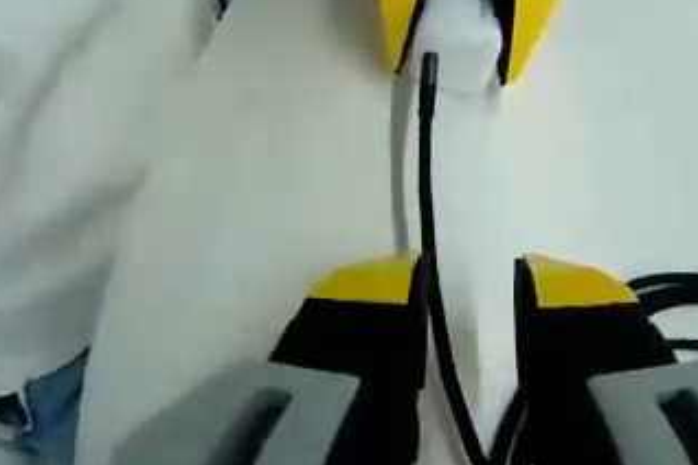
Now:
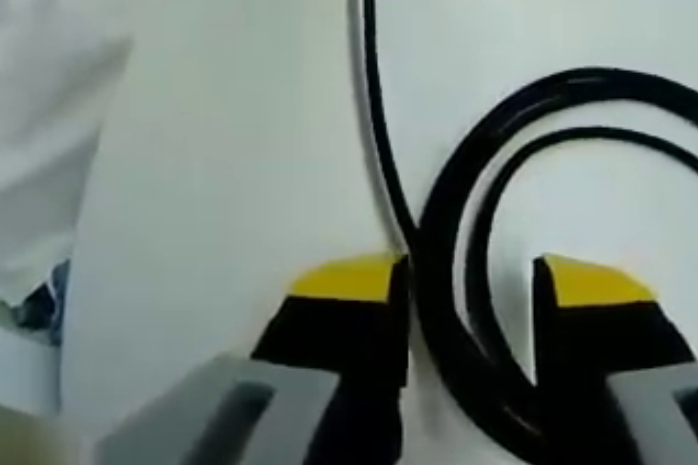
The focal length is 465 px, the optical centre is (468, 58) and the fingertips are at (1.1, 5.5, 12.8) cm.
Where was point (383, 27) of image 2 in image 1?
[440, 221]
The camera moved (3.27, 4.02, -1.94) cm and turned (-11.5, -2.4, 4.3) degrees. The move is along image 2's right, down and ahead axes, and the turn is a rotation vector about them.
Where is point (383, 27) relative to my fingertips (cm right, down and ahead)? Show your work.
Match in image 1: (440, 221)
Lens distortion: too large to triangulate
Estimated depth ≈ 18.4 cm
Right of the camera = (x - centre x) * depth / focal length = (383 - 468) * 18.4 / 465 = -3.4 cm
Down from the camera = (y - centre y) * depth / focal length = (27 - 58) * 18.4 / 465 = -1.2 cm
Offset = (right, down, depth) - fingertips = (-3.4, -1.2, 18.4) - (1.1, 5.5, 12.8) = (-4.5, -6.7, 5.6) cm
Between the fingers? no
